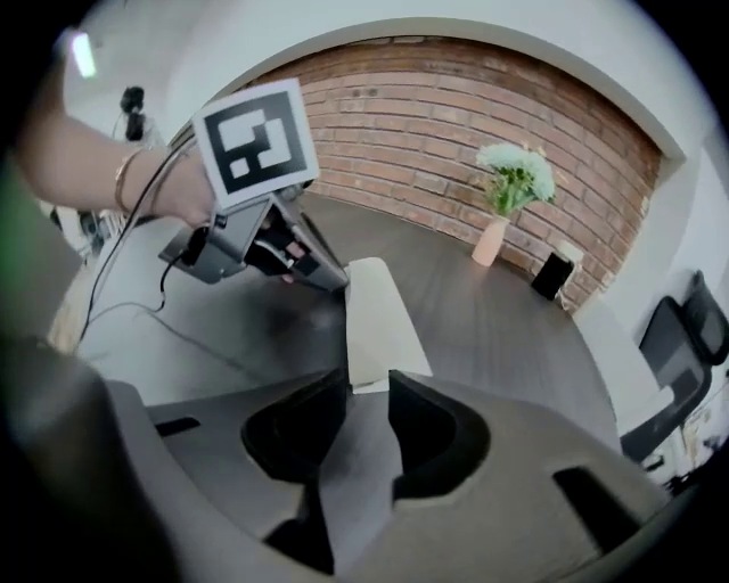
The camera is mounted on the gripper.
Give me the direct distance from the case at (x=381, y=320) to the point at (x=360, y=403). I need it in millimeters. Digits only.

70

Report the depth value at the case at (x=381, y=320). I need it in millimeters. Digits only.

150

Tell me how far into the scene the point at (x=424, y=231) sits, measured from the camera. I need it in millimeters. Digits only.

524

